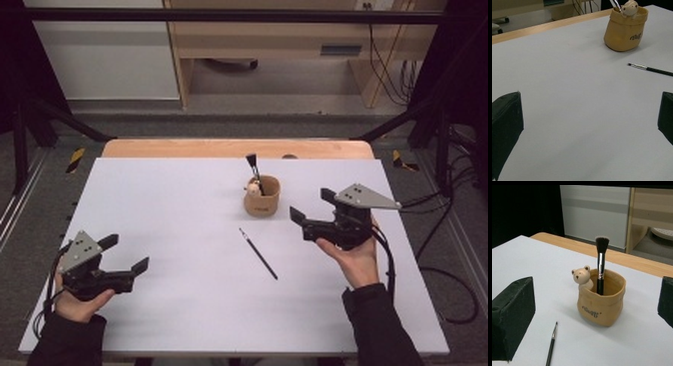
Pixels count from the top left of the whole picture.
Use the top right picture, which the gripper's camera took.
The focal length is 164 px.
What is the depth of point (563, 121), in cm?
22.8
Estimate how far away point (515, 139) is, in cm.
8.5
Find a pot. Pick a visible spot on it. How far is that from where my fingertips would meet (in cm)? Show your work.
Where the fingertips would meet: at (587, 101), depth ~ 11.4 cm
Pot: at (626, 32), depth ~ 33.4 cm
Ahead = object depth - fingertip depth = 33.4 - 11.4 = 22.0 cm
Right of the fingertips ~ 9.9 cm
Down from the fingertips ~ -12.7 cm
Distance = sqrt(ahead**2 + right**2 + down**2) = sqrt(22.0**2 + 9.9**2 + (-12.7)**2) = 27.3 cm
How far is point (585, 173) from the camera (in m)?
0.178
